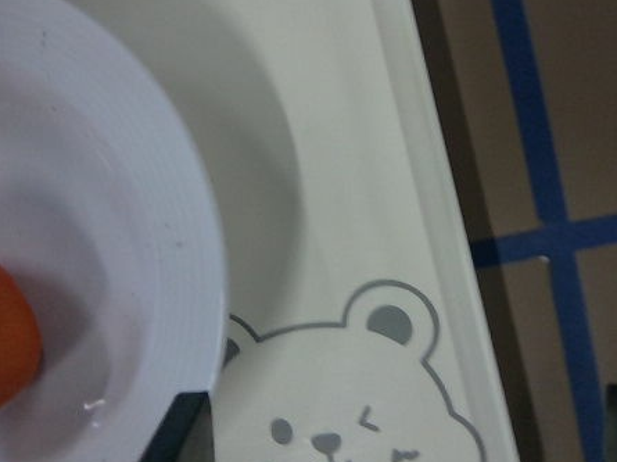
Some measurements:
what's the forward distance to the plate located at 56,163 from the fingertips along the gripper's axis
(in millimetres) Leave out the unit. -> 93
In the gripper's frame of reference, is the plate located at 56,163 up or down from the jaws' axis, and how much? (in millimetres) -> up: 51
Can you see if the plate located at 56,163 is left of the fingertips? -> Yes.
